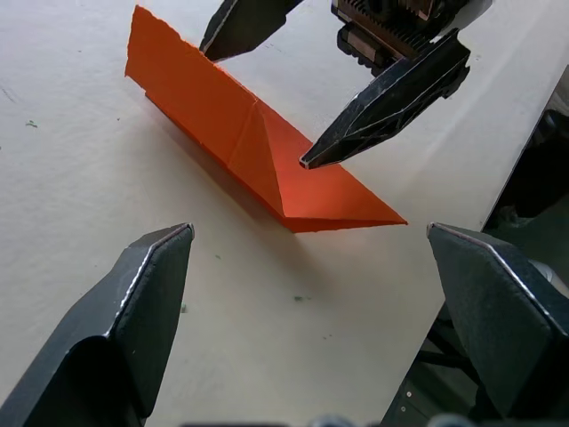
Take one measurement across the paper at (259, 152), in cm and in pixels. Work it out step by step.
Real size ≈ 13.5 cm
Endpoints: (129, 44), (350, 227)
Size in pixels = √((350 − 129)² + (227 − 44)²) = 287 px
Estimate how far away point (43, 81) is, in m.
0.175
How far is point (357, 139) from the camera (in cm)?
12.7
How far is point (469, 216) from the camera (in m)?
0.214
